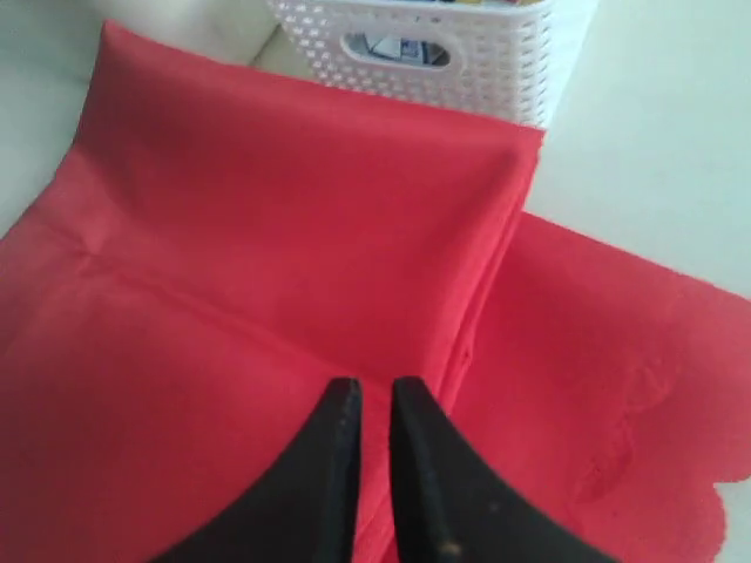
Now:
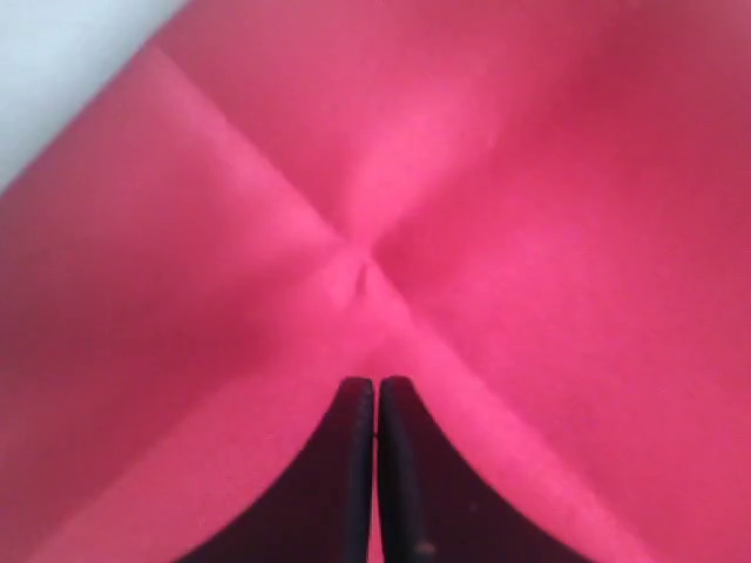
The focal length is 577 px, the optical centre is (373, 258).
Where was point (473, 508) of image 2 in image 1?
on the gripper
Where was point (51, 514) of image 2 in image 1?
out of view
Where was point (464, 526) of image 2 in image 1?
on the gripper
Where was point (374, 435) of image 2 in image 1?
on the gripper
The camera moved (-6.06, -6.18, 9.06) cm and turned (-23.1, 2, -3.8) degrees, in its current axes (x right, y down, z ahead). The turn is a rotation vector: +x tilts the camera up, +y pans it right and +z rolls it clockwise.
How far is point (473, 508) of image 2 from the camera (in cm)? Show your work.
Same point in image 1: it moves with the camera, so can't triangulate
Depth ≈ 7.2 cm
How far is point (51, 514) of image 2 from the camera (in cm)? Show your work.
Same point in image 1: out of view, so can't triangulate
Depth ≈ 17.6 cm
